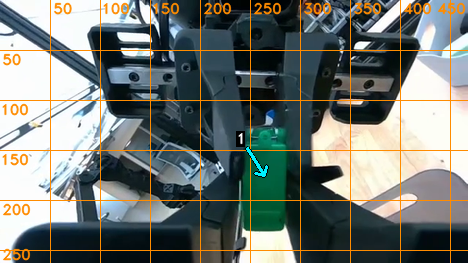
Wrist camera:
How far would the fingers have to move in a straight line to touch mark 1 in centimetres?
2.1
